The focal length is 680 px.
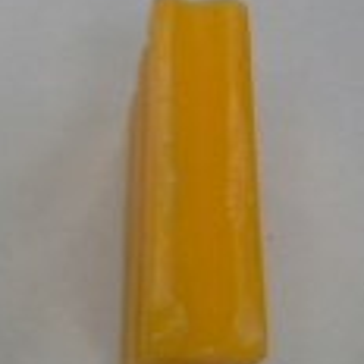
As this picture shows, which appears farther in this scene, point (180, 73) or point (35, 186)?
point (35, 186)

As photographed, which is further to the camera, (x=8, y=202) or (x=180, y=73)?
(x=8, y=202)

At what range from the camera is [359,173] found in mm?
268

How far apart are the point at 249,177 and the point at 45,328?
0.089 m

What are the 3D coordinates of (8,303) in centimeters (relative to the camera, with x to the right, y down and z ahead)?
(-5.9, 4.1, 22.4)

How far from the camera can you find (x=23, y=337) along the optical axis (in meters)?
0.220

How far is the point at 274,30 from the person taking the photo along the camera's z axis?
0.290 metres

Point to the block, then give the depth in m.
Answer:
(193, 193), 0.178 m

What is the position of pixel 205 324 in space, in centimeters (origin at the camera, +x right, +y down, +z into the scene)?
(0.5, 3.4, 16.3)

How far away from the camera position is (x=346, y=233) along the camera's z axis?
25.6 cm

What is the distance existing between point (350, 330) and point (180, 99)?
0.106 meters

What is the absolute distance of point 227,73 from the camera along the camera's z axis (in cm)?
19.6

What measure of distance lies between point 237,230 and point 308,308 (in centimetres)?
7.9

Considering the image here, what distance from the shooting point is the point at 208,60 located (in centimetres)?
19.7

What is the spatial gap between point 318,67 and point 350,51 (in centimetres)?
1.7

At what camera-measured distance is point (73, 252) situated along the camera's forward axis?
23.6 centimetres

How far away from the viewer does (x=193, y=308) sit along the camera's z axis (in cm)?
16.4
